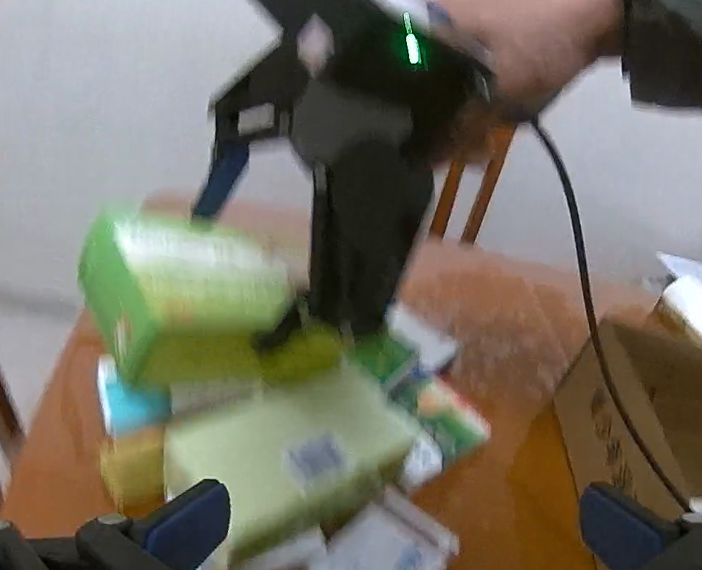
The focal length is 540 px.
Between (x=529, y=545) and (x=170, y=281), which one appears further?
(x=529, y=545)

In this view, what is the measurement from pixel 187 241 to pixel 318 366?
111 millimetres

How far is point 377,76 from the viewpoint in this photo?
16.9 cm

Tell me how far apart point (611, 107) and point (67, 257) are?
142.9 cm

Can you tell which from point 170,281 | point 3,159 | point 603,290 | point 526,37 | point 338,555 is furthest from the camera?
point 3,159

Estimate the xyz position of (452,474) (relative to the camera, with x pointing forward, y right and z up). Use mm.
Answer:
(386, 76, -143)

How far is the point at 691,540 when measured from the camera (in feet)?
0.234

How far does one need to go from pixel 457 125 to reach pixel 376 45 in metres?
0.065

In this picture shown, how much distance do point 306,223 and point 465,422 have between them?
0.342 m

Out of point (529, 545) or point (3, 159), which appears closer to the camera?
point (529, 545)

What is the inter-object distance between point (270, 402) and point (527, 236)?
3.824 ft

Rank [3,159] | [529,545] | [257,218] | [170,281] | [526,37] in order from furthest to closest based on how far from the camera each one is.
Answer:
1. [3,159]
2. [257,218]
3. [529,545]
4. [170,281]
5. [526,37]

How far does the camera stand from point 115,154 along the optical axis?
3.809 ft

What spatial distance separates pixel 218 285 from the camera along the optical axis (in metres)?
0.264

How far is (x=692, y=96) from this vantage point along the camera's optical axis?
20.3 centimetres

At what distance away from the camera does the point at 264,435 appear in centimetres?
28.7

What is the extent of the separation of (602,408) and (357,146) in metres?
0.309

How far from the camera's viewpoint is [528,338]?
56.4 centimetres

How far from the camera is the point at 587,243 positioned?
1.353 meters

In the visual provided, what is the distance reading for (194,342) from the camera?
241 mm

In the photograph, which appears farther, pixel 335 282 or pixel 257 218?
pixel 257 218

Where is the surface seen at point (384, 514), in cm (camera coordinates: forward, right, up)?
(32.2, 2.0, -14.5)

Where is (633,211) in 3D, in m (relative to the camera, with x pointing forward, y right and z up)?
(1.296, 0.746, 0.216)
